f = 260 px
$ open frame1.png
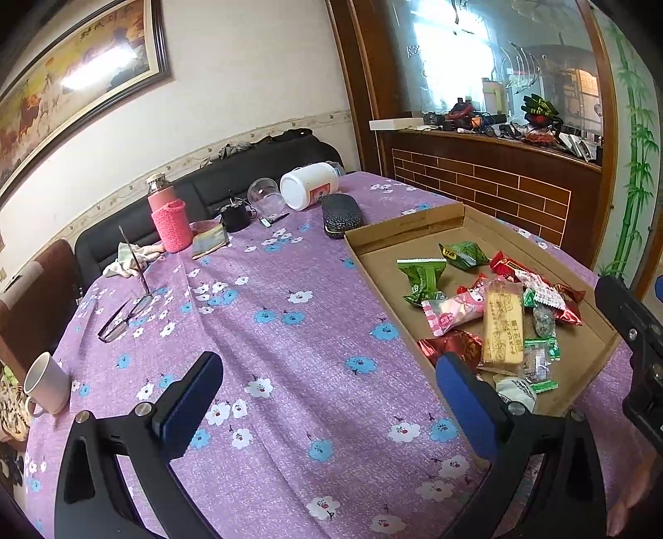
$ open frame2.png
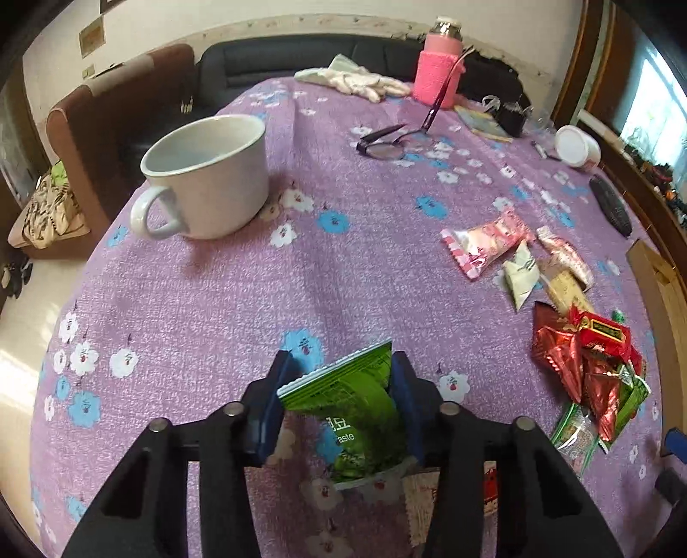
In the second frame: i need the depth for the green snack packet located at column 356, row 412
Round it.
4 inches
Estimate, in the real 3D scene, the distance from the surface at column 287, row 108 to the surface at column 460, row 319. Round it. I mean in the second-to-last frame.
70 inches
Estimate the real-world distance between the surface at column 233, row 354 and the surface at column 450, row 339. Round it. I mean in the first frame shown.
8 inches
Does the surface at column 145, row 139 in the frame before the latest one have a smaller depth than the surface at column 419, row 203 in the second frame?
No
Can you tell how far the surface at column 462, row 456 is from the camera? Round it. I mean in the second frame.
2 inches
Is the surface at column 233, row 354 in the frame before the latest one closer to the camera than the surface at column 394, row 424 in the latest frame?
No
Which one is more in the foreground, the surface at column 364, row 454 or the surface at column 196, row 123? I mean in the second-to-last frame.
The surface at column 364, row 454
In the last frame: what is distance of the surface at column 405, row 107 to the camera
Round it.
13 inches
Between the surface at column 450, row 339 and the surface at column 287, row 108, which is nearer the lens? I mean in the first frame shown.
The surface at column 450, row 339
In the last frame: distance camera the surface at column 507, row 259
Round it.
7 inches
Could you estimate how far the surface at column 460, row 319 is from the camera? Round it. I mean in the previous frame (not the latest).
8 inches
